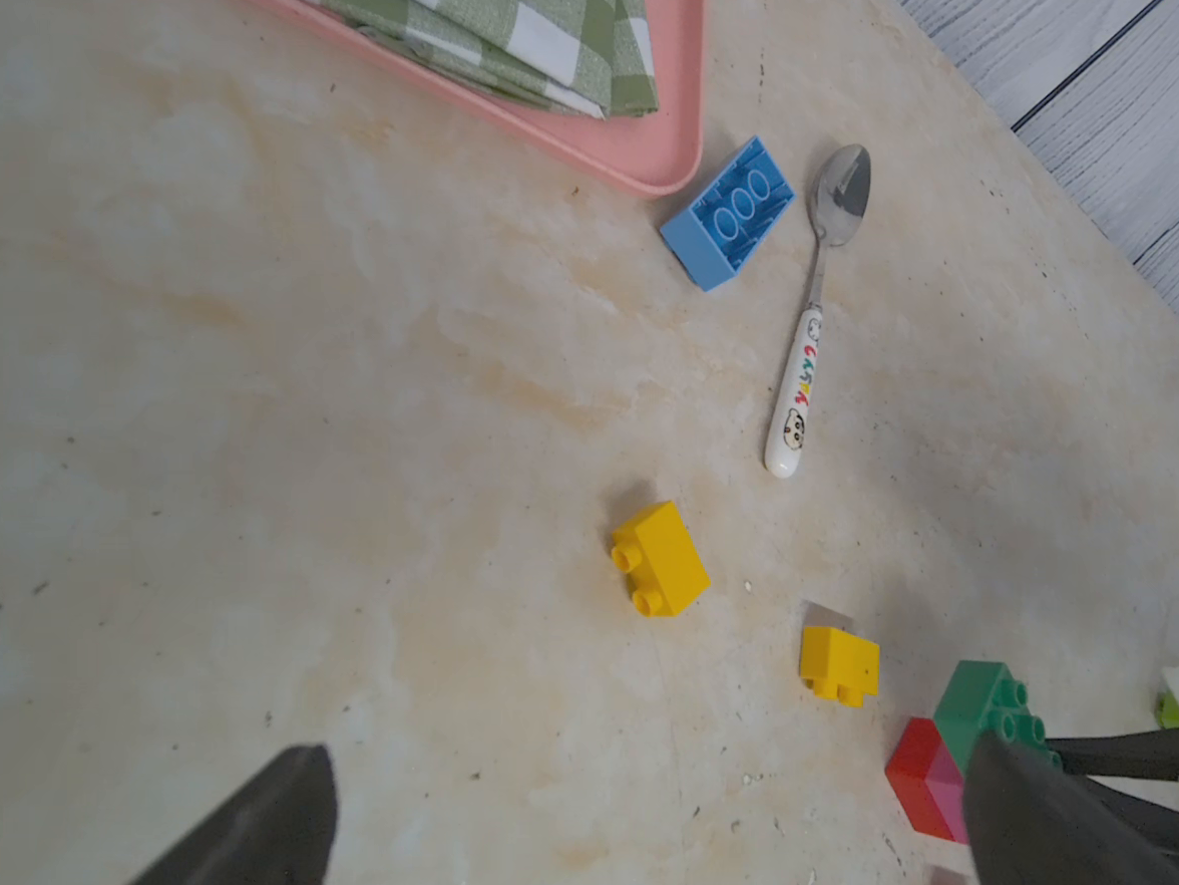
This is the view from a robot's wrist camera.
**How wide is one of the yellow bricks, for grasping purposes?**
2.6 cm

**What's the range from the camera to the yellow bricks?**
22.8 cm

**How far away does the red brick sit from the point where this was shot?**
28.5 cm

